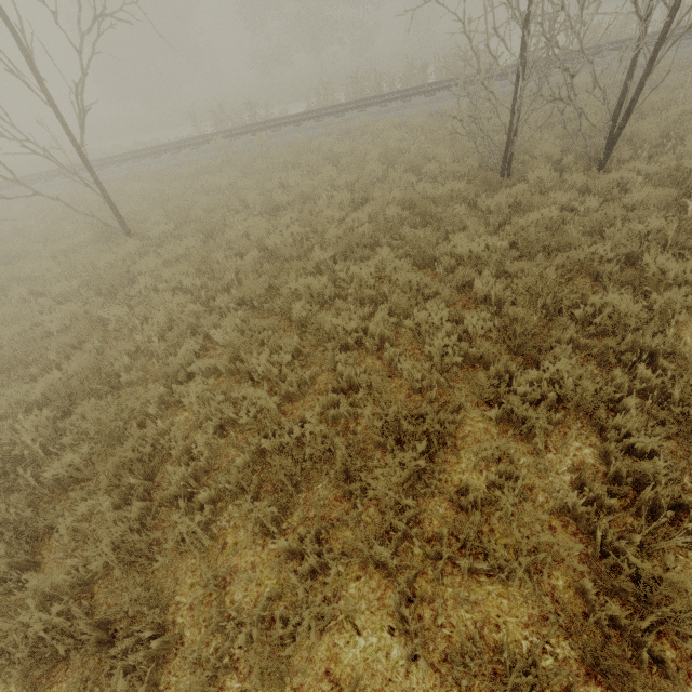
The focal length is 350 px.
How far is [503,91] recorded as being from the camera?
547 inches

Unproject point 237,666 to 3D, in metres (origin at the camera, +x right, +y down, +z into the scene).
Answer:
(-0.88, 2.60, 2.80)

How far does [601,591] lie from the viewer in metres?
2.72

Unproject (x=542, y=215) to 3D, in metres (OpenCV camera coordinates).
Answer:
(3.67, -2.44, 6.48)

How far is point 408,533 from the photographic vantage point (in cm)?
320

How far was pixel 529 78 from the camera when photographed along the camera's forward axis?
653 centimetres

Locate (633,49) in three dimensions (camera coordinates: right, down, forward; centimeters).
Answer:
(1156, -1196, 1394)

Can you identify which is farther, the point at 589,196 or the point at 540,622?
the point at 589,196

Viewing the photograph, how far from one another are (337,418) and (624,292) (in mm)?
4008

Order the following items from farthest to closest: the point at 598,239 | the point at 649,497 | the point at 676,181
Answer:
the point at 676,181
the point at 598,239
the point at 649,497

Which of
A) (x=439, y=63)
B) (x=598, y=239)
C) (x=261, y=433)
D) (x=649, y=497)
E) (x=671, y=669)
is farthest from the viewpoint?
(x=439, y=63)

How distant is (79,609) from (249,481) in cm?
181

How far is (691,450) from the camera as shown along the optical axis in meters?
2.97

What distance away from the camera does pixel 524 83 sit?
649 cm

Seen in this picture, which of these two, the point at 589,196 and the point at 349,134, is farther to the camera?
the point at 349,134

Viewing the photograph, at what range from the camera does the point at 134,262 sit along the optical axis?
28.7 feet

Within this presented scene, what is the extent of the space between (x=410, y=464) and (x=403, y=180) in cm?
816

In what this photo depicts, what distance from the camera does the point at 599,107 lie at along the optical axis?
10297 millimetres

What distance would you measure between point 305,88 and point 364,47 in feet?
26.2

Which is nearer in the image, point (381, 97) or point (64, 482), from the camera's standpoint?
point (64, 482)

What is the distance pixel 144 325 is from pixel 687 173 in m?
9.97

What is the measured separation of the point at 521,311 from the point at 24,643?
5557 millimetres

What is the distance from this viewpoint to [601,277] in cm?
527
